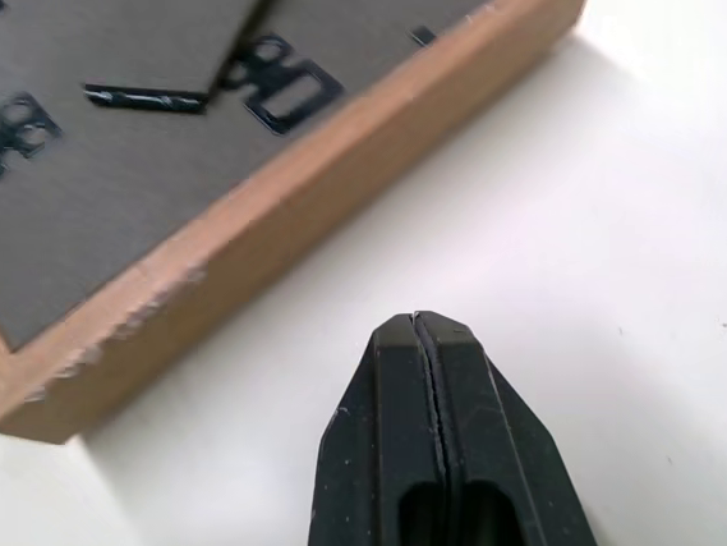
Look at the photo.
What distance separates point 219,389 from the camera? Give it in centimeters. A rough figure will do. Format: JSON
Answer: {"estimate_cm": 11}
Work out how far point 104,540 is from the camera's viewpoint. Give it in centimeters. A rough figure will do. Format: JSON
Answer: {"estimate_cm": 10}
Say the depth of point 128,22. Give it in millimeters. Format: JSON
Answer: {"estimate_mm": 127}
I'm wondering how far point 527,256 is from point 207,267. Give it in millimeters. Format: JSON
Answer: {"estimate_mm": 70}
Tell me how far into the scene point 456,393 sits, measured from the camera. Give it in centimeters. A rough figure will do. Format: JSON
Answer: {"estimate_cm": 7}
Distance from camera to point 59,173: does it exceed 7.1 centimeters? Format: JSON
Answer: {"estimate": true}
